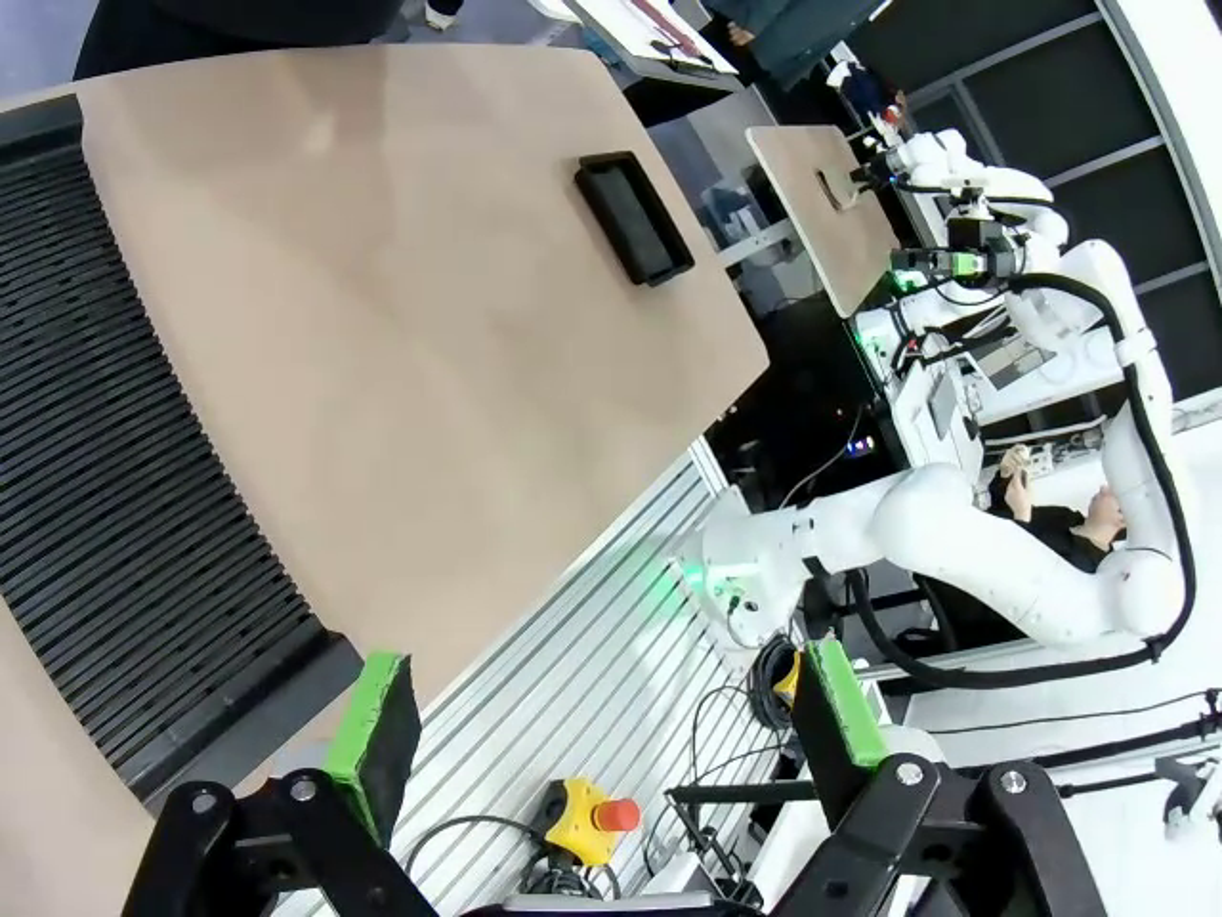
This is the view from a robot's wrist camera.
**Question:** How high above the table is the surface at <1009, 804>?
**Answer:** 44.8 centimetres

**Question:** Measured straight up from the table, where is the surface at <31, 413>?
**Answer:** 2.2 centimetres

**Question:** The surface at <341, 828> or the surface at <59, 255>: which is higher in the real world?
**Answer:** The surface at <341, 828>

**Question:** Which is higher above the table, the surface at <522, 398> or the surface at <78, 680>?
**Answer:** The surface at <78, 680>

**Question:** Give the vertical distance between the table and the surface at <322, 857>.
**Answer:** 37.6 centimetres

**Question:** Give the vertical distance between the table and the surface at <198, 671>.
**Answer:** 2.4 centimetres

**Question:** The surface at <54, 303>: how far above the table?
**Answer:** 2.2 centimetres

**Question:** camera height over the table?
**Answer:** 47.3 centimetres

